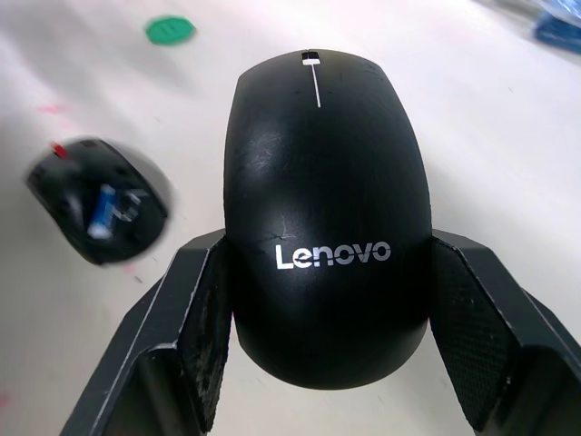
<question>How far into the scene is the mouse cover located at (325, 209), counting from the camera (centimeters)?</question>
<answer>Maybe 8.0 cm.</answer>
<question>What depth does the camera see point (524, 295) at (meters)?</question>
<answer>I'd estimate 0.060 m.</answer>
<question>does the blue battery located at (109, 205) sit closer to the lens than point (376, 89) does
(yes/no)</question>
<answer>no</answer>
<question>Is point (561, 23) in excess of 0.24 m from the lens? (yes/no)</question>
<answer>yes</answer>
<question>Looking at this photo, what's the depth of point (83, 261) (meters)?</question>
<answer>Estimated at 0.215 m.</answer>
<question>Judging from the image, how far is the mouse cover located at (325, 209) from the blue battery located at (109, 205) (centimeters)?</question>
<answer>Best guess: 17.5 cm.</answer>
